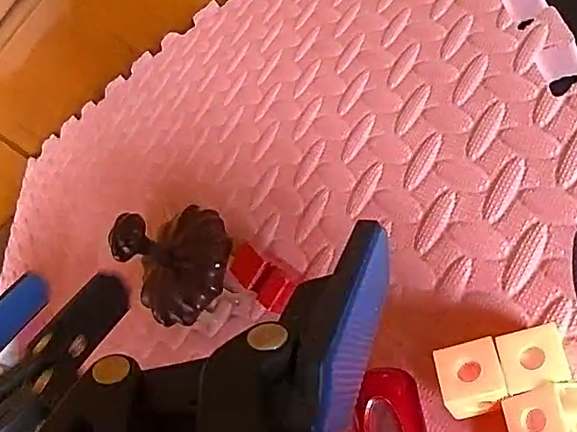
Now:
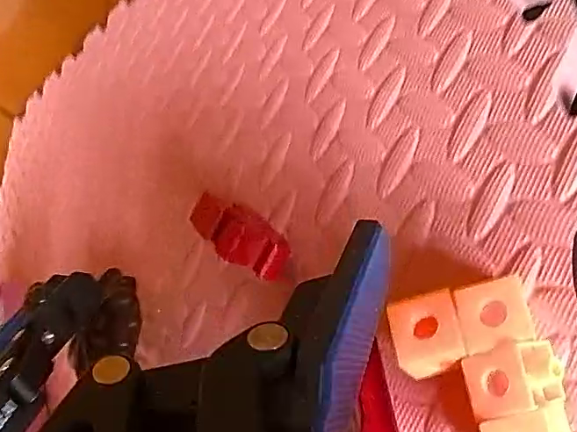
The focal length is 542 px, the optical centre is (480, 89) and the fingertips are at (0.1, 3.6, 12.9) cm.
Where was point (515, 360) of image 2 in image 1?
[552, 399]
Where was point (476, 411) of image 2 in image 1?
out of view
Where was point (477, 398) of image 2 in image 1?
out of view
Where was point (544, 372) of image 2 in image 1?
out of view
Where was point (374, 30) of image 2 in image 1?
[410, 97]
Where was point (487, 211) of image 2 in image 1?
[522, 267]
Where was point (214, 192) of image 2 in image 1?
[251, 244]
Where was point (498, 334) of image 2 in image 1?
[537, 376]
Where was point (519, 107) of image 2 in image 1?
[550, 173]
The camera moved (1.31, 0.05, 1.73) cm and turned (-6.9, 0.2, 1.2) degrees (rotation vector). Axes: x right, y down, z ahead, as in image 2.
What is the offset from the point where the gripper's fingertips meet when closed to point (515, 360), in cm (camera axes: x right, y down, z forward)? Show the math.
In image 1: (552, 399)
Lens distortion: too large to triangulate
Estimated depth ≈ 13.4 cm
Right of the camera ≈ 0.9 cm
Down from the camera ≈ 7.3 cm
Offset = (right, down, depth) - fingertips = (0.9, 7.3, 13.4) - (0.1, 3.6, 12.9) = (0.8, 3.7, 0.5) cm
Between the fingers? no
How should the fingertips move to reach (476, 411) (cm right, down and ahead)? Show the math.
In image 1: out of view, so can't triangulate
Estimated depth ≈ 13.2 cm
Right of the camera ≈ -0.1 cm
Down from the camera ≈ 9.0 cm
Offset = (right, down, depth) - fingertips = (-0.1, 9.0, 13.2) - (0.1, 3.6, 12.9) = (-0.2, 5.4, 0.3) cm
Between the fingers? no
